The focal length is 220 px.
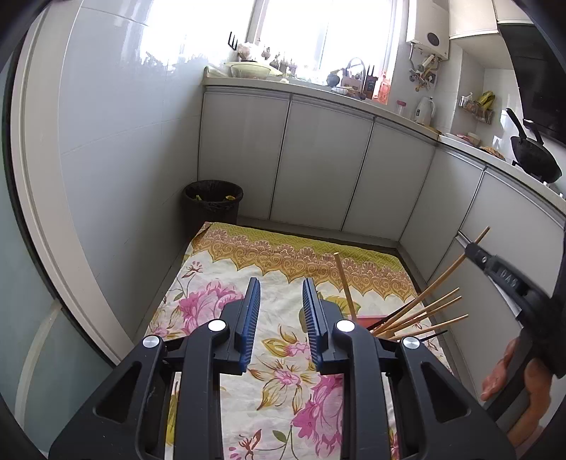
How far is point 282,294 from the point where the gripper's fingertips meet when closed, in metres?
0.34

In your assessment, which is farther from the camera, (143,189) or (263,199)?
(263,199)

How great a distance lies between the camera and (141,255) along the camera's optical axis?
1.965 feet

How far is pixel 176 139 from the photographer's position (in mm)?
706

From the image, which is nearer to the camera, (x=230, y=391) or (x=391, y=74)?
(x=230, y=391)

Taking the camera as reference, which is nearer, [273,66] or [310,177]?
[310,177]

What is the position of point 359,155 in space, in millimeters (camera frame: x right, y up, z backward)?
(370, 370, -968)

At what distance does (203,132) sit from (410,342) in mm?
1076

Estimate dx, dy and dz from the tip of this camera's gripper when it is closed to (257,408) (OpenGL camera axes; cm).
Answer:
(-3.7, -22.8, -11.4)

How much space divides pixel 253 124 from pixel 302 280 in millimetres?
739

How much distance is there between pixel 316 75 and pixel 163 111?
3.865 feet

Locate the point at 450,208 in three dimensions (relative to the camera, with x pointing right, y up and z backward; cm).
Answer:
(79.0, 10.7, -80.1)

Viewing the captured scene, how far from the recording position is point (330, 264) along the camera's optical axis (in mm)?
557

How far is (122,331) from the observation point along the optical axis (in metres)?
0.33

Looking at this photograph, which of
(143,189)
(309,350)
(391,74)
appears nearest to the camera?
(309,350)

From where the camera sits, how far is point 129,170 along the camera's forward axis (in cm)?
46.7

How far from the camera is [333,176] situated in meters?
1.03

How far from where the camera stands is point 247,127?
0.91 metres

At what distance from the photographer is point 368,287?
51.4 cm

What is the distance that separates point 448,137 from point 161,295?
174.6cm

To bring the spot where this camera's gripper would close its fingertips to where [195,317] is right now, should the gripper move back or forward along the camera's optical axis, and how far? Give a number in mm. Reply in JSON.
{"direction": "forward", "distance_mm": 228}

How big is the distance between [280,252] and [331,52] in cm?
156.4

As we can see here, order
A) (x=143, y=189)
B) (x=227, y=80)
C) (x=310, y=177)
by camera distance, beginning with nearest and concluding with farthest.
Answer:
(x=143, y=189), (x=227, y=80), (x=310, y=177)

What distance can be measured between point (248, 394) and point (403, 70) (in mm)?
1917

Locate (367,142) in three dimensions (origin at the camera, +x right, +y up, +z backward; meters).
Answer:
(0.404, 0.426, -0.931)

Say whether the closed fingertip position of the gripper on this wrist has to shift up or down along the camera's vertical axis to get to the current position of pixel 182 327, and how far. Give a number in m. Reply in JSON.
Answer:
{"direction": "down", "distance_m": 0.137}

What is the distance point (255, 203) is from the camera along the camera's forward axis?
3.647 ft
